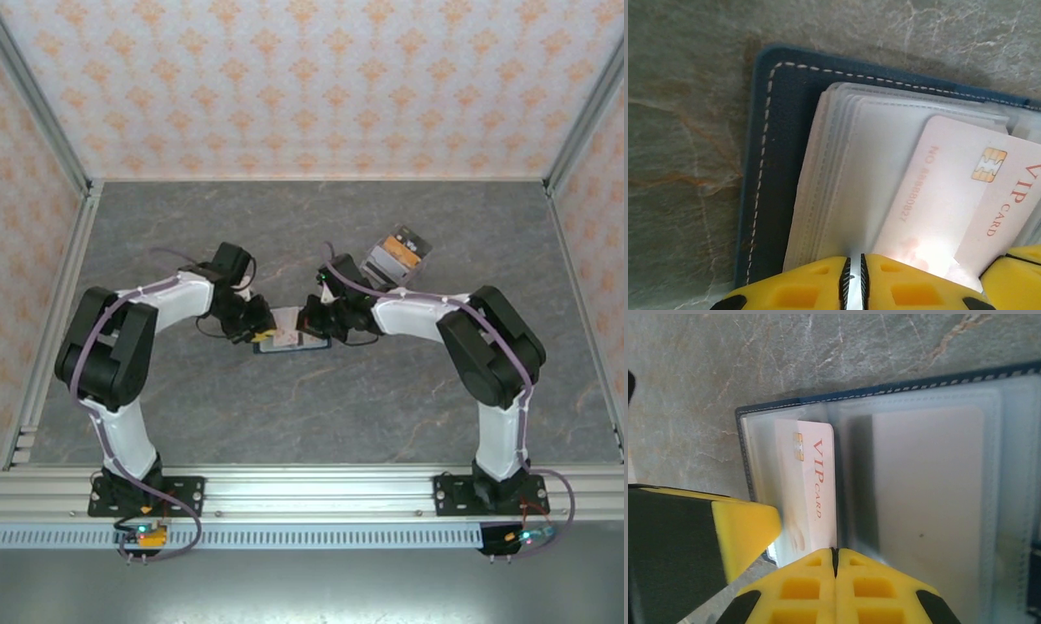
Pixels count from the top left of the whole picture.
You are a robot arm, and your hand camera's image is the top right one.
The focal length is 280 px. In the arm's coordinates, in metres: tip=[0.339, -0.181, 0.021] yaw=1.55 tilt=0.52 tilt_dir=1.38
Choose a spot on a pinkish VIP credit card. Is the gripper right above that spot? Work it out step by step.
Pinkish VIP credit card: pixel (966, 198)
Spot straight below the gripper: (851, 264)
Gap right in the image ≈ 0.039 m
Gap up in the image ≈ 0.019 m
Image right, in the arm's axes = (cos(yaw), sin(yaw)) = (cos(1.55), sin(1.55)) = (0.021, 1.000)
Image up, in the arm's axes = (-sin(yaw), cos(yaw)) = (-1.000, 0.021)
Move = gap right · image right + gap up · image up = 0.039 · (0.021, 1.000) + 0.019 · (-1.000, 0.021) = (-0.018, 0.039) m
Target = tip + move = (0.339, -0.181) + (-0.018, 0.039) = (0.321, -0.142) m
Distance to move = √((-0.018)² + 0.039²) = 0.043 m
Lined up (within 0.02 m)? 0.043 ≥ 0.02, so no
